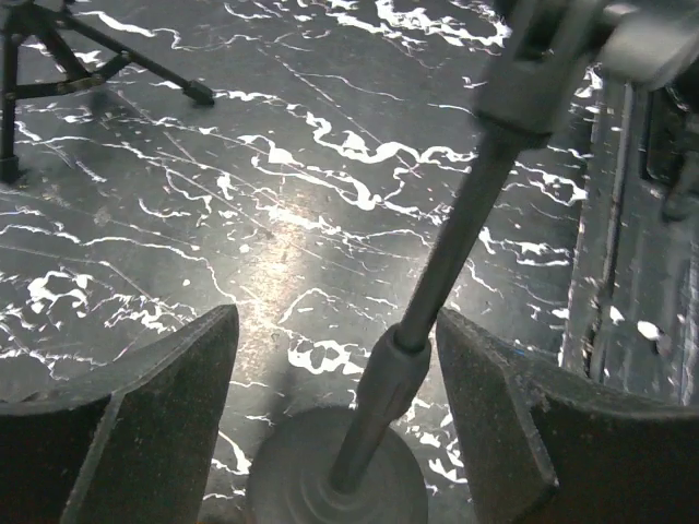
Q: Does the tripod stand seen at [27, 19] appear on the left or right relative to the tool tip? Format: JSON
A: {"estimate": "left"}
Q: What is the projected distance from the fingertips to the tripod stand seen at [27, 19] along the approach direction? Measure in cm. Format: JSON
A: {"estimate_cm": 19.3}
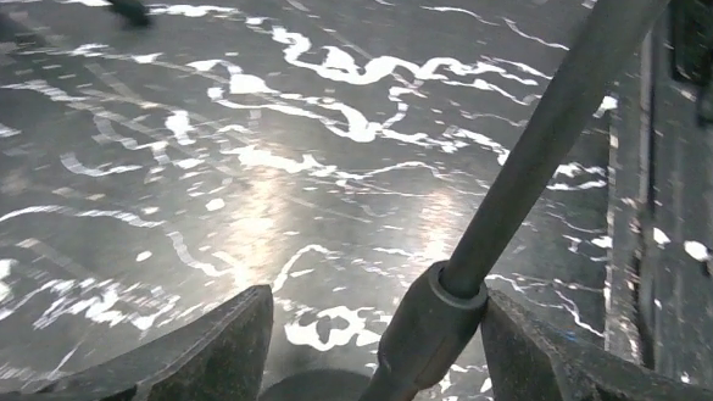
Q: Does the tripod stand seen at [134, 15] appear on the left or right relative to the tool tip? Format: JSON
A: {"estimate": "left"}
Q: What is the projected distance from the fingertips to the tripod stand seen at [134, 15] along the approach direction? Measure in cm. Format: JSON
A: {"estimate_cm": 21.1}
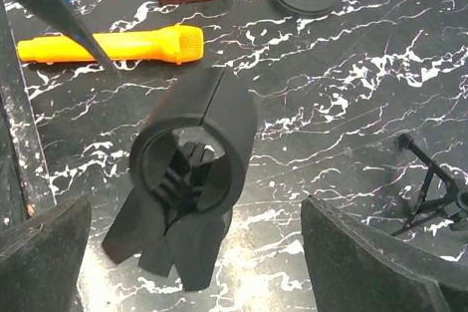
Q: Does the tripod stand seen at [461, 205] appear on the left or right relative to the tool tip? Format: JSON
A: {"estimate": "right"}
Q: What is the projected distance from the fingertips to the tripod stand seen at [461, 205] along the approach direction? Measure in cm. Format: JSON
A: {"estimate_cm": 13.0}
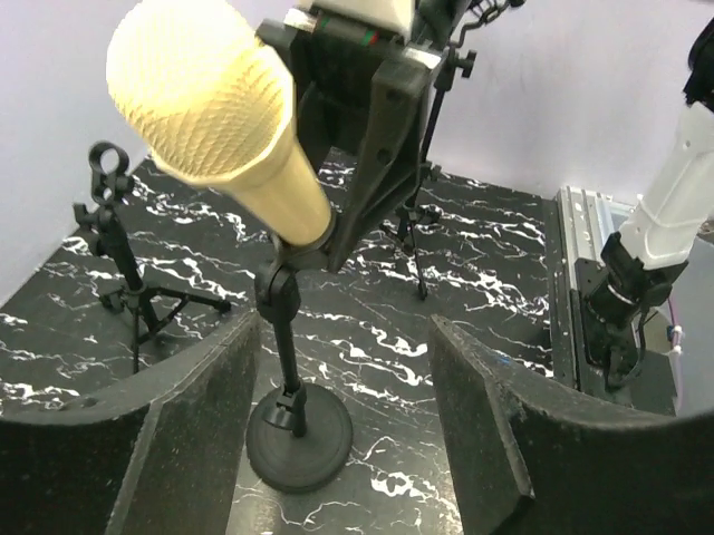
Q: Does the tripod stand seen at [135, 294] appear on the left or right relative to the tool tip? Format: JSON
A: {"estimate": "left"}
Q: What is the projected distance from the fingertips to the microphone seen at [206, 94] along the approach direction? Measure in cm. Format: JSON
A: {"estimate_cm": 3.3}
